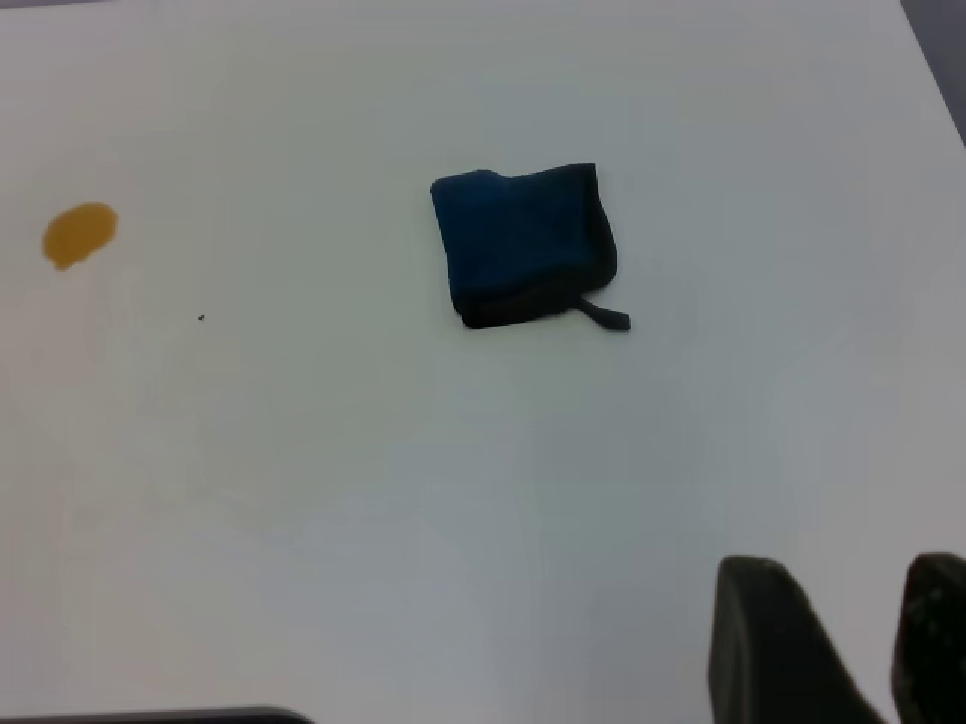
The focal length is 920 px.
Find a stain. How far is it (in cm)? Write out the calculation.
Location: (79, 234)
Edges: (46, 255), (112, 208)
Size in the image = √((112 - 46)² + (255 - 208)²) = 81 px
Real size ≈ 5.4 cm
Distance = focal length × real size / size in the image = 920 × 5.4 / 81 = 61.3 cm
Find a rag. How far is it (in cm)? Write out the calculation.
Location: (522, 240)
Edges: (448, 271), (613, 239)
Size in the image = √((613 - 448)² + (271 - 239)²) = 168 px
Real size ≈ 10.7 cm
Distance = focal length × real size / size in the image = 920 × 10.7 / 168 = 58.6 cm
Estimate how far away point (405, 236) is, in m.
0.608
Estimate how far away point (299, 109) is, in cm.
67.5
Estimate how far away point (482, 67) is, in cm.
68.7
